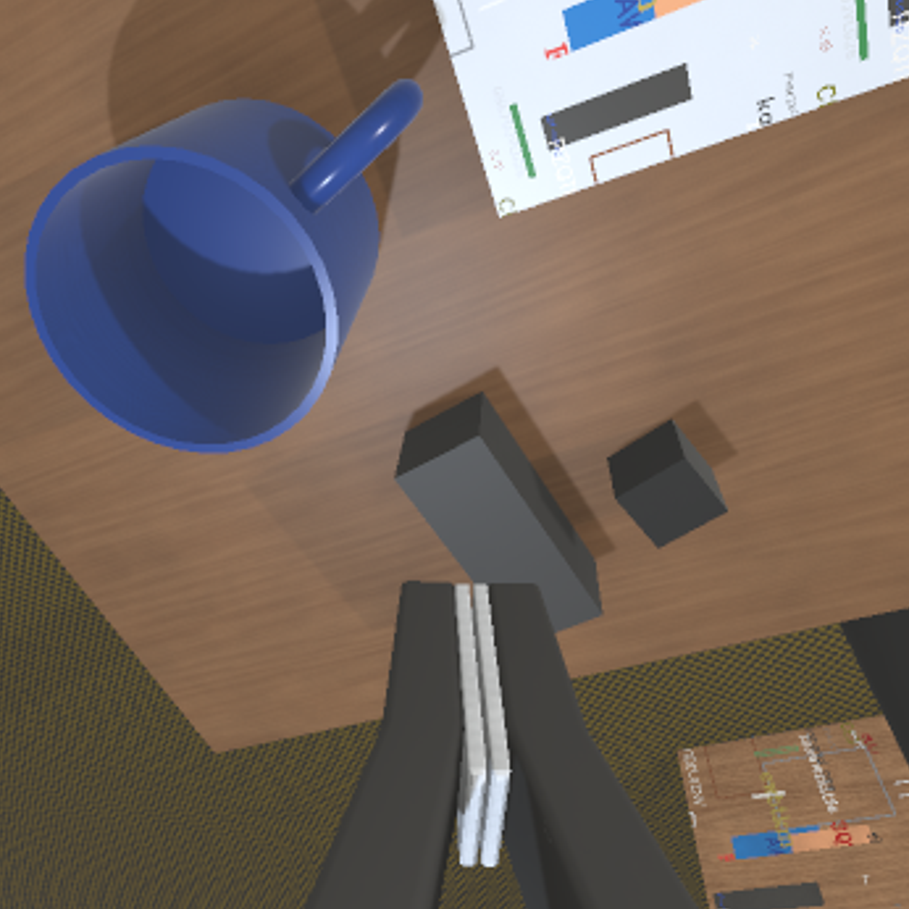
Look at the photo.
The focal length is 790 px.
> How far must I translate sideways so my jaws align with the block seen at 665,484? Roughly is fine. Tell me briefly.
Close to 8 cm right.
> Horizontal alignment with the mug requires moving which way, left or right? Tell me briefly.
The mug? left.
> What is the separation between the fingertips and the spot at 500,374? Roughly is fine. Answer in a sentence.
The spot at 500,374 is 19 cm away.
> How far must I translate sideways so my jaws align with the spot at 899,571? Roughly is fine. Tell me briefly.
Should be 19 cm right.
